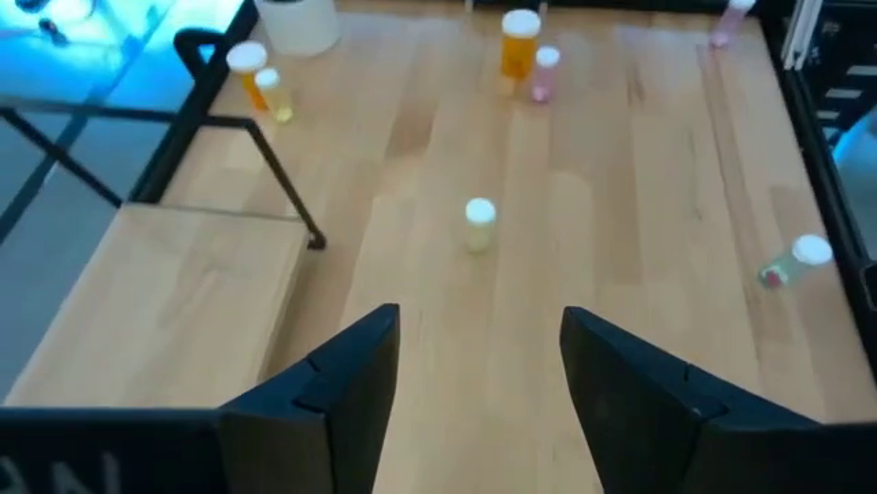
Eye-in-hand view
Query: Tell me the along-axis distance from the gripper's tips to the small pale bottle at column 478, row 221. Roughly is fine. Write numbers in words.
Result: twenty-nine centimetres
